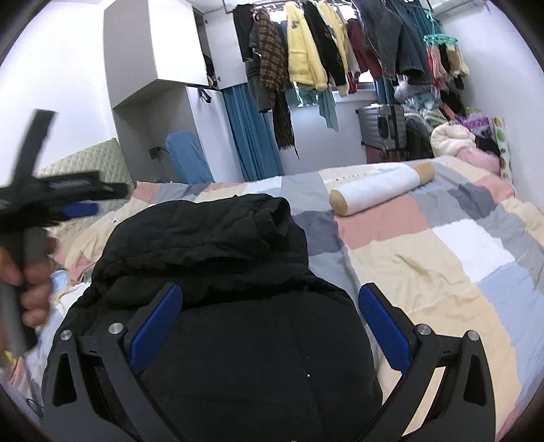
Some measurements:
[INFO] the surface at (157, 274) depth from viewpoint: 299 millimetres
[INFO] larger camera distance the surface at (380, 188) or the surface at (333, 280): The surface at (380, 188)
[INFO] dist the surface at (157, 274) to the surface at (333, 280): 290 millimetres
